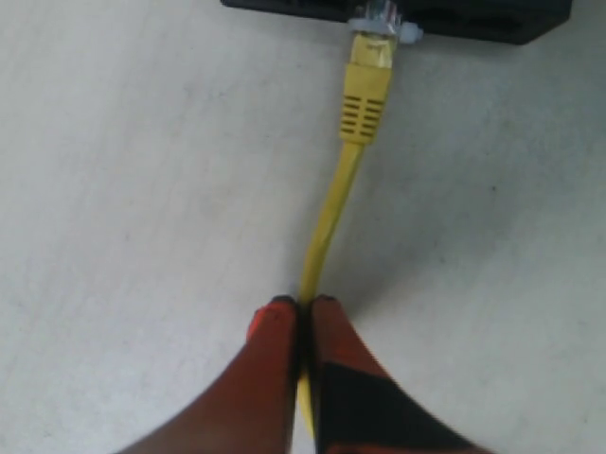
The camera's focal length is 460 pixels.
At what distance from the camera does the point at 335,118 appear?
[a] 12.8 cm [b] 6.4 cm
[a] 12.8 cm
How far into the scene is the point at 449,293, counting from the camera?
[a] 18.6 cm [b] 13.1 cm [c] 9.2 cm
[b] 13.1 cm
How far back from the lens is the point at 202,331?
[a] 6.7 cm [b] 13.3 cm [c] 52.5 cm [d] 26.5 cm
[b] 13.3 cm
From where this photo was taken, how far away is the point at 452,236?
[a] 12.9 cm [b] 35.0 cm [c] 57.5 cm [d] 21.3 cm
[a] 12.9 cm
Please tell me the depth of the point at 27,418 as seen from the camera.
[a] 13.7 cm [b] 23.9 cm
[a] 13.7 cm
